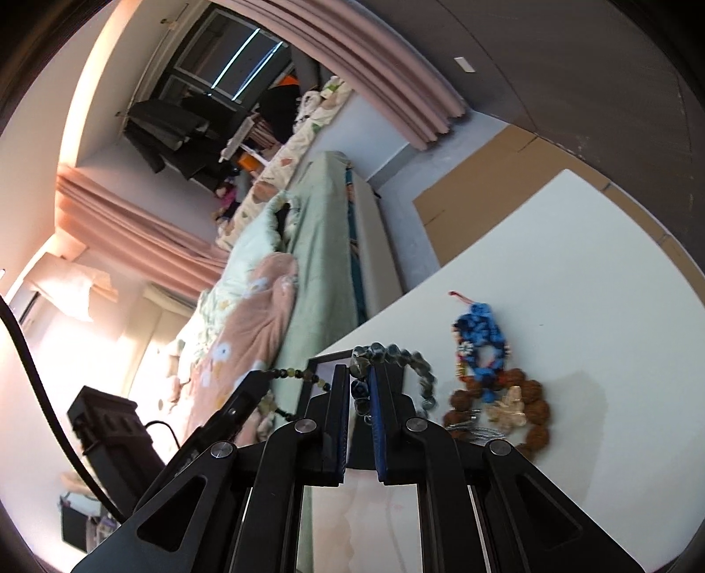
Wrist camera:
How far does point (379, 78) lie from the point of view of this shot in inches? Reply in plain English.
The camera is 43.1 inches from point (379, 78).

Of the two, point (430, 81) and point (288, 291), which is closest to the camera? Reply in plain English.
It's point (288, 291).

what depth is point (512, 331) at
(Unit: inches) Reply in plain English.
Roughly 7.9 inches.

Point (460, 490): less than 4 inches from camera? Reply YES or NO.
YES

how about point (355, 177), is it farther than 30 inches from the camera
Reply YES or NO.
YES

Estimate the distance between the camera and point (402, 340). (Unit: inches) Reply in plain English.
About 11.8 inches from the camera.

